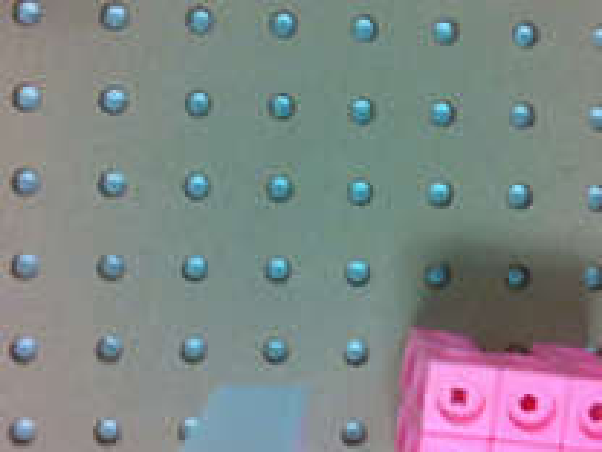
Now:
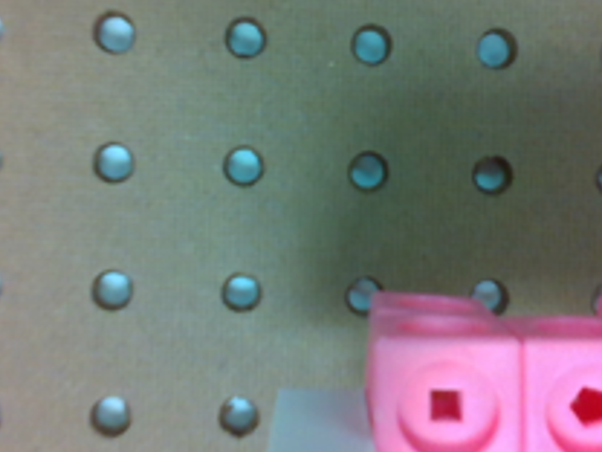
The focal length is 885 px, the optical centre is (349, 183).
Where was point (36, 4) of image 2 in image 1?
[147, 170]
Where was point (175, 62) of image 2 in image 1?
[234, 205]
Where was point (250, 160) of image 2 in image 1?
[281, 266]
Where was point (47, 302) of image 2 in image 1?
[152, 358]
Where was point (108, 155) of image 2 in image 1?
[191, 263]
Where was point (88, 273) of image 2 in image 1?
[178, 339]
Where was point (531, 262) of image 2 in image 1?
[462, 330]
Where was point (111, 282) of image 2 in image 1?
[193, 345]
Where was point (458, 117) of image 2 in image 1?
[415, 238]
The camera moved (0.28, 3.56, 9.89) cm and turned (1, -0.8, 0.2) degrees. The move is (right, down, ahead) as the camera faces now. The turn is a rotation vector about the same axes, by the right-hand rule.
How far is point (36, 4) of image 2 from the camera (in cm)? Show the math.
In image 1: (147, 170)
Lens distortion: small
Without the rotation = (147, 170) rotated by (-1, 0.8, -0.2) degrees = (160, 186)
Shift in y = 186 − 4 = 182 px
Pixels from centre = 186 − 183 = 3 px
Depth = (focal length × move down − pixels from centre × move ahead) / shift = (885 × 3.56 − 3 × 9.89) / 182 = (3150.6 − 29.67) / 182 = 3120.93 / 182 = 17.1 cm
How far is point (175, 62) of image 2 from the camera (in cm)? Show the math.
In image 1: (234, 205)
Lens distortion: small
Without the rotation = (234, 205) rotated by (-1, 0.8, -0.2) degrees = (247, 221)
Shift in y = 221 − 62 = 159 px
Pixels from centre = 221 − 183 = 38 px
Depth = (focal length × move down − pixels from centre × move ahead) / shift = (885 × 3.56 − 38 × 9.89) / 159 = (3150.6 − 375.82) / 159 = 2774.78 / 159 = 17.5 cm
